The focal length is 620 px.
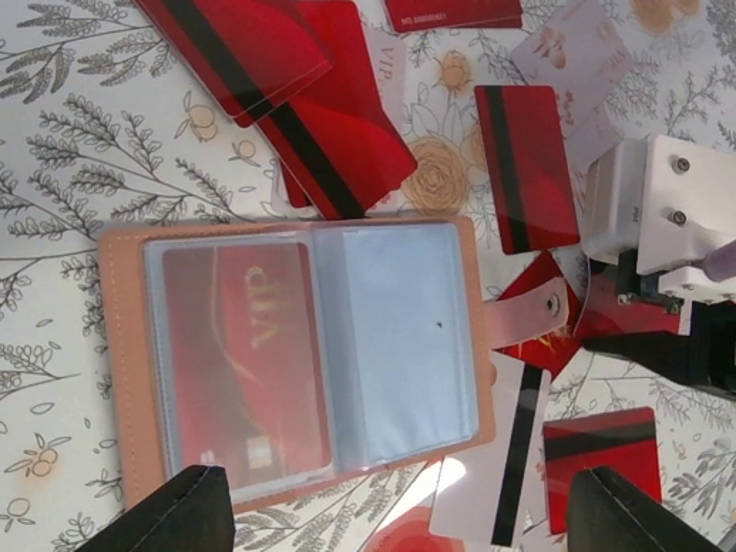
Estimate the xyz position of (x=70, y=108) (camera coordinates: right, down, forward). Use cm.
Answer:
(-10.2, -5.7, 21.5)

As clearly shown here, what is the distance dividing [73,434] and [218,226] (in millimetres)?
85

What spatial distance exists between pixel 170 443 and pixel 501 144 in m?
0.20

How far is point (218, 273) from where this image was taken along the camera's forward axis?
0.22 m

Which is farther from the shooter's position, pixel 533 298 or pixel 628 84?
pixel 628 84

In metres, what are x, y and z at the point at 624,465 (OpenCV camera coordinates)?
(0.138, 0.102, 0.325)

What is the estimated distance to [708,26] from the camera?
1.336 ft

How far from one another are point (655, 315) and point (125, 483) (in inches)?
11.27

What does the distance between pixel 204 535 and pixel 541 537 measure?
0.25m

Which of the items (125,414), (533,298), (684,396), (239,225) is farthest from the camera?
(684,396)

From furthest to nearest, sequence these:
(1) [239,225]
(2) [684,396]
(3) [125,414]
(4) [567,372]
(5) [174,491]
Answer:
(2) [684,396] > (4) [567,372] > (1) [239,225] > (3) [125,414] > (5) [174,491]

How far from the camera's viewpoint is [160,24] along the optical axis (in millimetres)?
228

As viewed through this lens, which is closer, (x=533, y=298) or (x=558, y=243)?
(x=533, y=298)

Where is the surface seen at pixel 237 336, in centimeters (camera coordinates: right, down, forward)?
(-4.7, 2.2, 22.3)

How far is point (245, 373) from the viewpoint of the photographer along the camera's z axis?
223 mm

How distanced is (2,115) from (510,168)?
8.54 inches

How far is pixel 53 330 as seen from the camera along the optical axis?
8.08 inches

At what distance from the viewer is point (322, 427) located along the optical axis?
0.768ft

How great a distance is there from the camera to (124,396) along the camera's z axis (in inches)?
8.16

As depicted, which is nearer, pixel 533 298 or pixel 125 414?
pixel 125 414

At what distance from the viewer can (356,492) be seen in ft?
0.82

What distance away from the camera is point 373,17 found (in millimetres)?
279

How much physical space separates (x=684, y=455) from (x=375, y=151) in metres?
0.26
